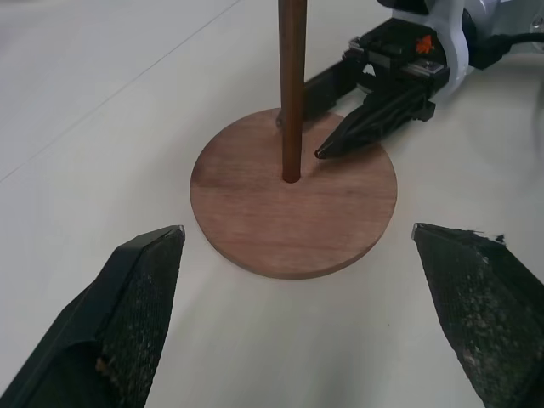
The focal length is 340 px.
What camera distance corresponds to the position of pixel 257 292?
19.9cm

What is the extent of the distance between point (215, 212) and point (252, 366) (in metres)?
0.10

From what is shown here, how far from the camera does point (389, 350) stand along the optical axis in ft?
0.57

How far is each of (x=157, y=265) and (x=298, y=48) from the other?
11.9cm

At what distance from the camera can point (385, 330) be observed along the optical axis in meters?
0.18

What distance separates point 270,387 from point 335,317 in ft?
0.16

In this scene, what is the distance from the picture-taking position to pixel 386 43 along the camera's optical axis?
21.8cm

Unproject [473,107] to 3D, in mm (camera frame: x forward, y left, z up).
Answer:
(264, -160, 78)

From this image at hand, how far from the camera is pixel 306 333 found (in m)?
0.18

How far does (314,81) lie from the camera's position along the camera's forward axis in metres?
0.24

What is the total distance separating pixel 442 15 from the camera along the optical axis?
202mm

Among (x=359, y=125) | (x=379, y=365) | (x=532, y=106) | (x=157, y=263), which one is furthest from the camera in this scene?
(x=532, y=106)

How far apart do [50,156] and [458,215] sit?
12.57 inches

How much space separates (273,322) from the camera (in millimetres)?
188

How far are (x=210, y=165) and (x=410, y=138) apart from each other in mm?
152

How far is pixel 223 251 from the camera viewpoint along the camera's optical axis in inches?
8.24

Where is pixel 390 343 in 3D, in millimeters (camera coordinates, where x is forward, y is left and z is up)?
(174, -62, -73)

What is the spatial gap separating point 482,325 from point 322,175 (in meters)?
0.17

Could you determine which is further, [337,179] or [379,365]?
[337,179]

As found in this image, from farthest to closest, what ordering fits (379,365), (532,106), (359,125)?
(532,106) → (359,125) → (379,365)

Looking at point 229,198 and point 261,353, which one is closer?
point 261,353

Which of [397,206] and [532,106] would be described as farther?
[532,106]

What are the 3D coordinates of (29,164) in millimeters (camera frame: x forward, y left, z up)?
(279, 204, 35)
